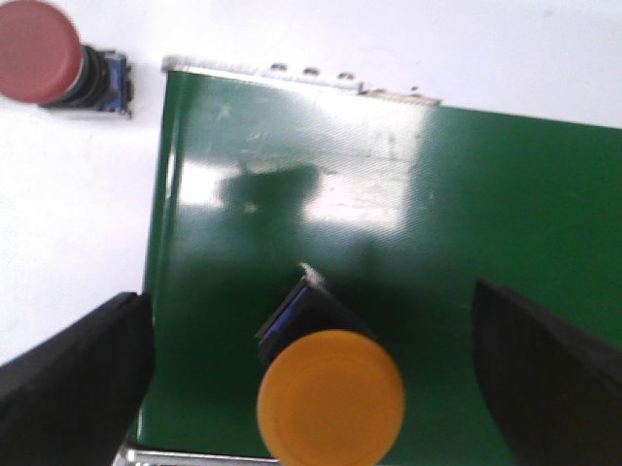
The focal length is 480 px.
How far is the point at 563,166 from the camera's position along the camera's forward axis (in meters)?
0.20

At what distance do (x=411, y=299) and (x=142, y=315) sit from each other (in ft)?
0.40

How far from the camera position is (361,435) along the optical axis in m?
0.11

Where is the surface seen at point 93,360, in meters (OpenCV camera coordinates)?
(-0.039, 0.026, 0.086)

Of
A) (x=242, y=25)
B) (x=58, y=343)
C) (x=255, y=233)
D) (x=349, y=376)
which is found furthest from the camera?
(x=242, y=25)

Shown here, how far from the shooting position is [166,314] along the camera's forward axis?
19.3 cm

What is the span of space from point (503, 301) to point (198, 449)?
0.486ft

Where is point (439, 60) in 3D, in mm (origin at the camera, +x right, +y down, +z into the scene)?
(69, -83, 260)

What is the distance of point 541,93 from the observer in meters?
0.27

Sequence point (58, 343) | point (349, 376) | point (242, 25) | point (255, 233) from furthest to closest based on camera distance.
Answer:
point (242, 25) → point (255, 233) → point (349, 376) → point (58, 343)

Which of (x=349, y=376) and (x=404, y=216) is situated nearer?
(x=349, y=376)

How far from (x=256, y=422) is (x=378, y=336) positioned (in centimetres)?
6.1

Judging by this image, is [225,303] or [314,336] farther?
[225,303]

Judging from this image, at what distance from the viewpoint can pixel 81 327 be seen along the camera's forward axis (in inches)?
3.55

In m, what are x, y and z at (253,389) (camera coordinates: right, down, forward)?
(-0.024, 0.072, 0.196)

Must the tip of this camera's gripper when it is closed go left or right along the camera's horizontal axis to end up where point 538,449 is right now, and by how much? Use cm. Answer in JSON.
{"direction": "right", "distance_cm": 4.2}

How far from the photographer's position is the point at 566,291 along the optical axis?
20.2 cm

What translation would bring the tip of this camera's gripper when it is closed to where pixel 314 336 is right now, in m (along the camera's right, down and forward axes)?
(0.001, -0.002, 0.004)

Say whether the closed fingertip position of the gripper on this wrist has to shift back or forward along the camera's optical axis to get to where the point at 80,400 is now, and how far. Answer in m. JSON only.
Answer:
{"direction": "back", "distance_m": 0.035}

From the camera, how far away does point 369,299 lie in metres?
0.20

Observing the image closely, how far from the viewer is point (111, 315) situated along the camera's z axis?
0.313ft

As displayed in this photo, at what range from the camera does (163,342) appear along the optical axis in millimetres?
193

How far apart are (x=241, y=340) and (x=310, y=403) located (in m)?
0.09

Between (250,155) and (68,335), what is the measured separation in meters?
0.12

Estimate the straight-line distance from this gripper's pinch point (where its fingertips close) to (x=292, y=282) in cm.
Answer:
8.0

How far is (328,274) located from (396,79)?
12.2 cm

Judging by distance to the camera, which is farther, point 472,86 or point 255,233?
point 472,86
